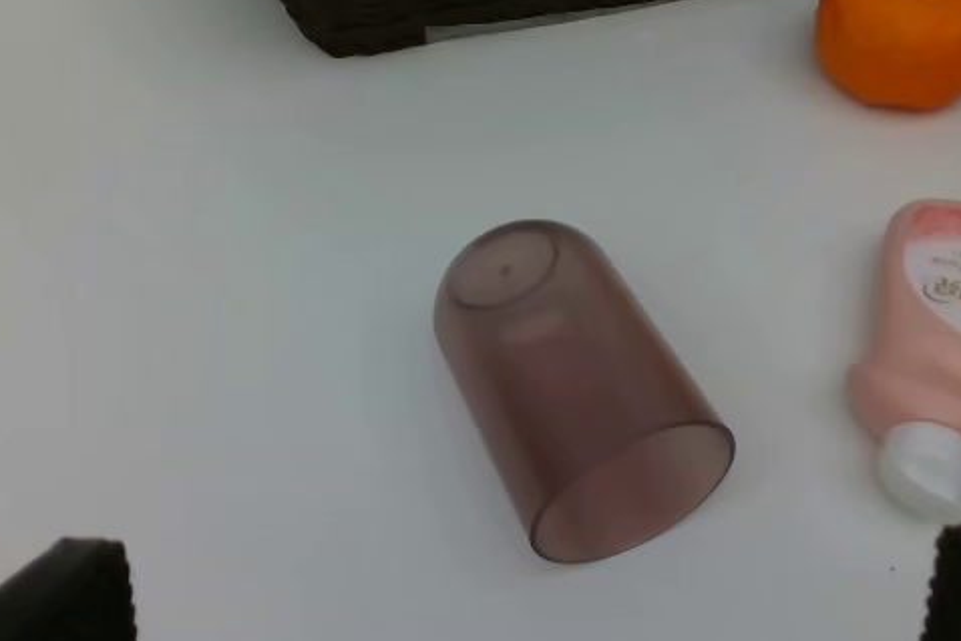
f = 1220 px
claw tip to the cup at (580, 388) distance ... 20.9 cm
